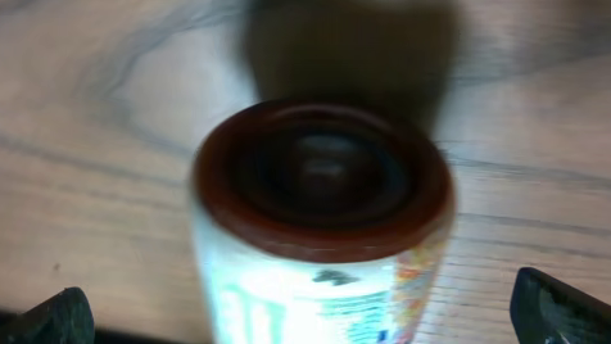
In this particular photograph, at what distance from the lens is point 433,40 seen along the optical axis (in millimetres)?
115

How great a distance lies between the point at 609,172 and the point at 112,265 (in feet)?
0.690

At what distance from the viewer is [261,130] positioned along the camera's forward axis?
112mm

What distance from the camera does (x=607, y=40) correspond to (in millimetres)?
108

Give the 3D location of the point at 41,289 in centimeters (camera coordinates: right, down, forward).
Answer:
(-15.3, 6.8, 23.5)

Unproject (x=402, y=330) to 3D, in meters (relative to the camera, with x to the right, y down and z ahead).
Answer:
(0.023, 0.038, 0.101)

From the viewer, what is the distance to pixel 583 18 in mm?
105

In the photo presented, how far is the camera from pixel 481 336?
0.612 ft

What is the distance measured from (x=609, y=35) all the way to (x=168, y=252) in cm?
18.0

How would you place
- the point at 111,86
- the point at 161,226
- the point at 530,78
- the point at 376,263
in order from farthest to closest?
1. the point at 161,226
2. the point at 111,86
3. the point at 530,78
4. the point at 376,263

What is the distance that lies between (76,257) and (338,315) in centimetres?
17.2

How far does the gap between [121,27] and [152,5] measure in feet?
0.046

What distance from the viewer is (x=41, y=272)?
8.86 inches

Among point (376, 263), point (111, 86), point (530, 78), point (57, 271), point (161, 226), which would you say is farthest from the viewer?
point (57, 271)

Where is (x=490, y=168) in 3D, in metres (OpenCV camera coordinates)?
(0.060, -0.001, 0.136)

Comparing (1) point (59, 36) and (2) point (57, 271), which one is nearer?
(1) point (59, 36)

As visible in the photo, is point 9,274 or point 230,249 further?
point 9,274

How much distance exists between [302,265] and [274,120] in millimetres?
44

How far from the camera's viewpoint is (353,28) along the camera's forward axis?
11.7 cm

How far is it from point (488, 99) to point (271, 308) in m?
0.085

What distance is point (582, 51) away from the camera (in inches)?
4.33

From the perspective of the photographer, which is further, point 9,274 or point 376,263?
point 9,274

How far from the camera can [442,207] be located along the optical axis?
9.6cm
